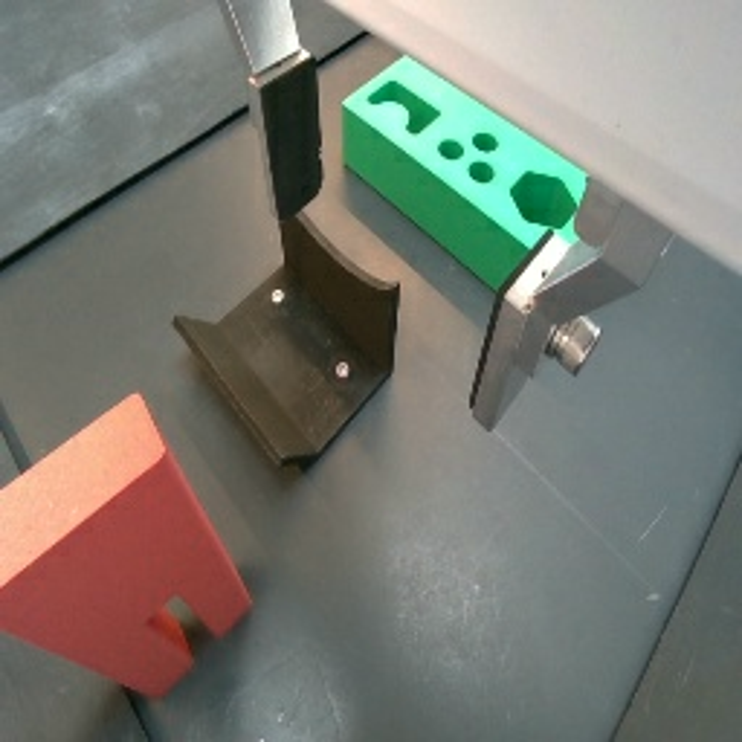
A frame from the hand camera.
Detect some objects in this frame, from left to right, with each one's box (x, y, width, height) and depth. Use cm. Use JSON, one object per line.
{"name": "red block", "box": [0, 397, 249, 299], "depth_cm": 14.6}
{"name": "black plastic bracket", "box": [174, 214, 226, 253], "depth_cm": 34.7}
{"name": "green block", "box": [342, 58, 243, 232], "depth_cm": 35.8}

